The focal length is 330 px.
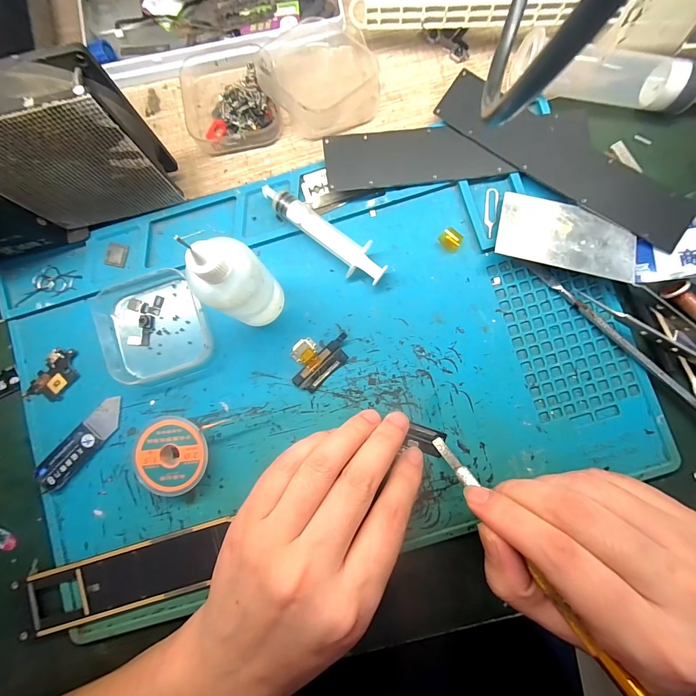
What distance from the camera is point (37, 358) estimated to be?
21.7 cm

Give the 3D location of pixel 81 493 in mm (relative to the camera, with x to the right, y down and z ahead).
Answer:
(-168, 92, 211)

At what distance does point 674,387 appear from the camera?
0.197 m

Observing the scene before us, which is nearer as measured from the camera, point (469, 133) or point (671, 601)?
point (671, 601)

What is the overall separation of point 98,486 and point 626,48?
16.65 inches

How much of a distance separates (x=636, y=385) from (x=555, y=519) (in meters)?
0.112

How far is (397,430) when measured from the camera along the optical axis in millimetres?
193

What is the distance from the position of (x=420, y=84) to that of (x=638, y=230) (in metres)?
0.169

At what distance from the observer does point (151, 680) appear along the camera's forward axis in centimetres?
16.2

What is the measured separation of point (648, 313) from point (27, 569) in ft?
1.368

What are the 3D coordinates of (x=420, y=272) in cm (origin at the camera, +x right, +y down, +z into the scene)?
(4.6, -4.8, 21.5)

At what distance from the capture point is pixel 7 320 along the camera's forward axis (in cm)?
21.8

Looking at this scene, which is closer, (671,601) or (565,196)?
(671,601)

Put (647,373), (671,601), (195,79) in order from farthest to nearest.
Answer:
(195,79)
(647,373)
(671,601)

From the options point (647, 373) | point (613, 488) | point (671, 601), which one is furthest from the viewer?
point (647, 373)

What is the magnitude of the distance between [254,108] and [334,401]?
0.195m

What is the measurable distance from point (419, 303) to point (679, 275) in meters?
0.150

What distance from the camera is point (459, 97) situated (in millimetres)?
211

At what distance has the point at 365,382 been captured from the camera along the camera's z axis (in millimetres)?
211

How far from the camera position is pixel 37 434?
214 millimetres

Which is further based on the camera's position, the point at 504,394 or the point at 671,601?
the point at 504,394

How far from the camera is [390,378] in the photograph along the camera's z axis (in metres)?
0.210

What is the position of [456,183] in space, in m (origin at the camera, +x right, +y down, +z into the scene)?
(0.069, -0.105, 0.215)
